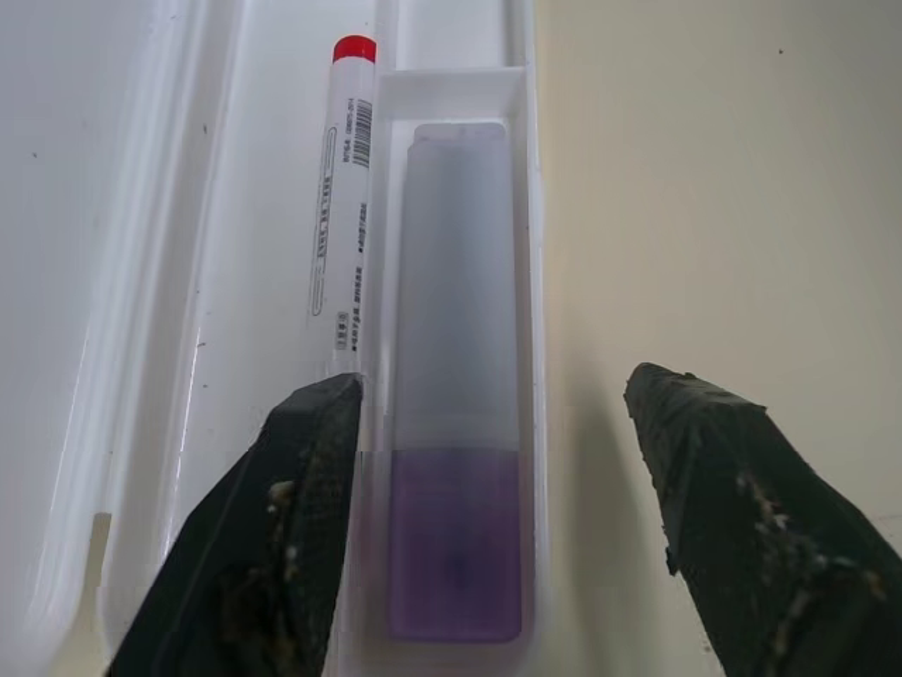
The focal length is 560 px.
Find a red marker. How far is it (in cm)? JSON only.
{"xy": [343, 239], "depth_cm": 13.2}
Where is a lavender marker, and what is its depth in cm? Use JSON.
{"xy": [453, 464], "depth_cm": 11.5}
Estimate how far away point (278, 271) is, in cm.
14.0
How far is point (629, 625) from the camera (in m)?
0.113
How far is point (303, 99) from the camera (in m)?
0.154
